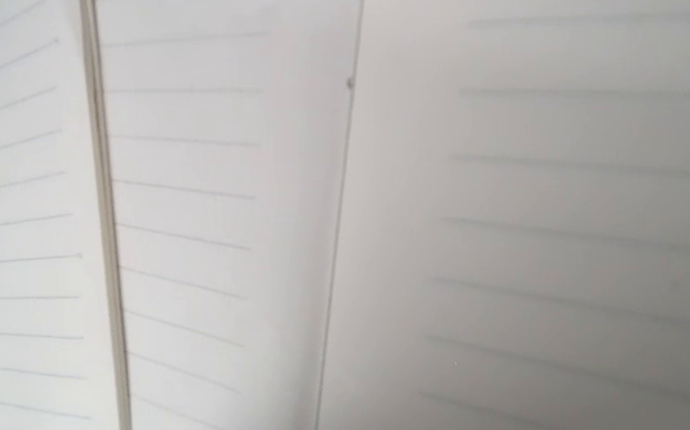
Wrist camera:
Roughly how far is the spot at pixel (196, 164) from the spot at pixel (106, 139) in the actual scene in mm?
22 mm
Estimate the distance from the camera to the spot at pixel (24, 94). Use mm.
112 mm
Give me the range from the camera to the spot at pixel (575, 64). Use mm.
74 mm
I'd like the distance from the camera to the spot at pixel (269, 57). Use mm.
91 mm
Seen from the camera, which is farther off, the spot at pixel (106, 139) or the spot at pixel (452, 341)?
The spot at pixel (106, 139)
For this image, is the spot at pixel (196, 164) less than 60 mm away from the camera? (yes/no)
No
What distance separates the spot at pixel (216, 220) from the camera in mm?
95 mm
